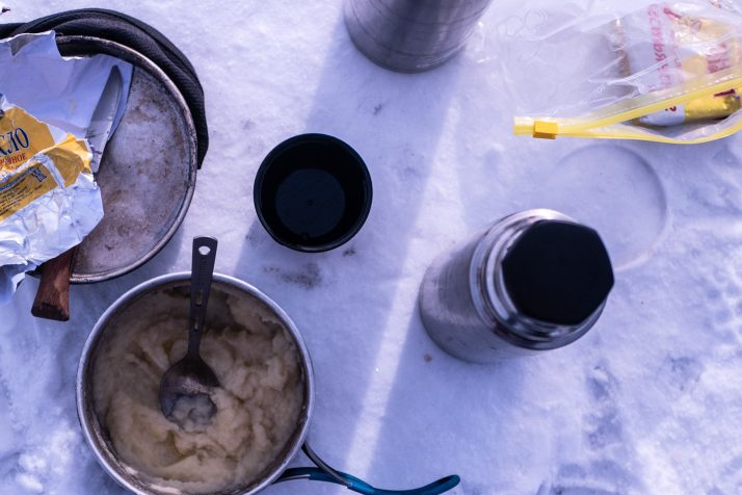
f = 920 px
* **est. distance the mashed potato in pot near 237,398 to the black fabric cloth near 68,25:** 0.273 metres.
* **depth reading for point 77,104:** 0.612 metres.
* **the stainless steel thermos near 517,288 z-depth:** 0.500 metres.
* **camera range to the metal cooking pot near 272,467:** 0.574 metres.
